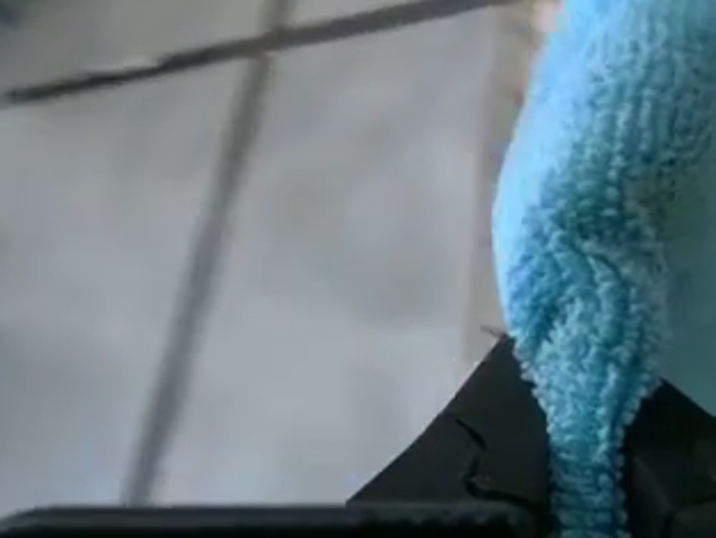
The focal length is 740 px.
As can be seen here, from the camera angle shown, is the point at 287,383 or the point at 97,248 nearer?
the point at 287,383

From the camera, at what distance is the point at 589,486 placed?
0.230 ft

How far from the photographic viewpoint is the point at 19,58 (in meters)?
2.902

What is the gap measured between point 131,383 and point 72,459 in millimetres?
227

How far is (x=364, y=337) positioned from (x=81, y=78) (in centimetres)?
160.2

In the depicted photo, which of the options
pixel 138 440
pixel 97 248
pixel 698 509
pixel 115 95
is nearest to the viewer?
pixel 698 509

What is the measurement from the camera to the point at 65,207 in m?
2.361

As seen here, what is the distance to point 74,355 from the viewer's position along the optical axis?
2.069 m

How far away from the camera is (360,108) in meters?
1.778

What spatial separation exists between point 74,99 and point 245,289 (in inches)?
46.90

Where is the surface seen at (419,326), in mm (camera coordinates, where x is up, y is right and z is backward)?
(-111, 126, -1461)

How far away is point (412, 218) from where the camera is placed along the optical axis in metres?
1.565

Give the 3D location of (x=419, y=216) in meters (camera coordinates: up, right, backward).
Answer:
(0.110, 0.134, -1.555)

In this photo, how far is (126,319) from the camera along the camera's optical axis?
6.569 feet

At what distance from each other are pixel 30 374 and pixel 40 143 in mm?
837

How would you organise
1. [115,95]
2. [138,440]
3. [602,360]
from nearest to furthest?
[602,360] < [138,440] < [115,95]

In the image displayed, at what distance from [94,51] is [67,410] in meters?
1.240

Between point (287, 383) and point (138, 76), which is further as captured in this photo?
point (138, 76)

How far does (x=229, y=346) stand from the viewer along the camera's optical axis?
5.756 feet

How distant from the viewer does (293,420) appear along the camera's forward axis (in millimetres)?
1572

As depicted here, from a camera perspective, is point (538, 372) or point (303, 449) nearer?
point (538, 372)

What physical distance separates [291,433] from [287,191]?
581 millimetres

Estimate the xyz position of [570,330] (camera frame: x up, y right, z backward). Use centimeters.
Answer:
(-0.7, 2.4, -8.0)
